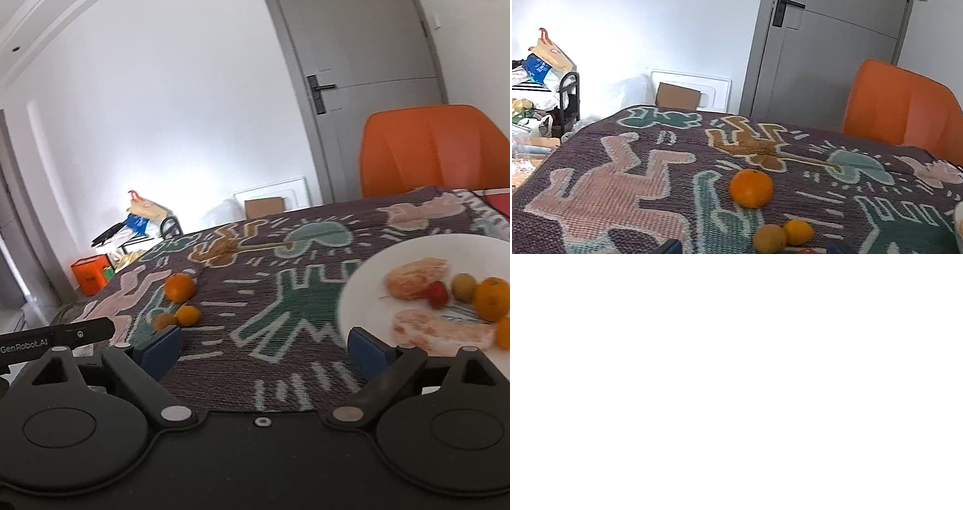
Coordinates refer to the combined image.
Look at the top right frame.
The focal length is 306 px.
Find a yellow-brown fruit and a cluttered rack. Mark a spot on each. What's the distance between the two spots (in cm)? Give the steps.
Yellow-brown fruit: at (769, 239), depth ≈ 24.4 cm
Cluttered rack: at (530, 89), depth ≈ 136.4 cm
Gap in the image plane ≈ 142.8 cm
Depth gap = 136.4 - 24.4 = 112.0 cm
Distance = √(gap in the image plane² + depth gap²) = √(142.8² + 112.0²) = 181.5 cm
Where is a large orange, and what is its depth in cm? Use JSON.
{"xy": [750, 189], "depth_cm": 29.5}
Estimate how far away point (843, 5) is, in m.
1.49
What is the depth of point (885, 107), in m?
0.80
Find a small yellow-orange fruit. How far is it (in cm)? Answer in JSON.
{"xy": [798, 232], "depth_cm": 26.1}
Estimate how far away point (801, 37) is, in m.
1.57
